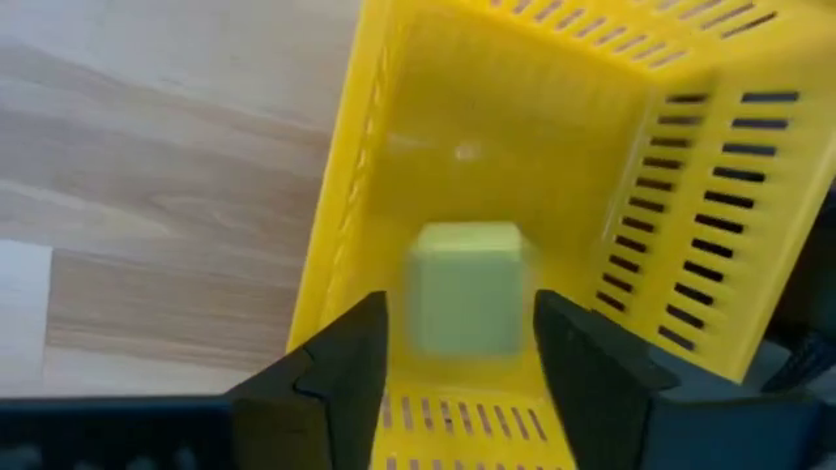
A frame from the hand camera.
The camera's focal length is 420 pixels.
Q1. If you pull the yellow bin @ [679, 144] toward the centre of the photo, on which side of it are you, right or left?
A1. left

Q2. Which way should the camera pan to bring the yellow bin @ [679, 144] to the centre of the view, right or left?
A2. right

